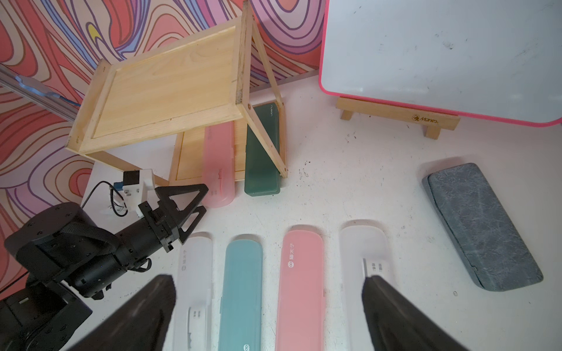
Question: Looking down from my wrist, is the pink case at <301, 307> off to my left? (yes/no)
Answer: no

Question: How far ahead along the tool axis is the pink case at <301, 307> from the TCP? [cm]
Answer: Approx. 13.8 centimeters.

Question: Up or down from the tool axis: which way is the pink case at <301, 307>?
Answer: Down.

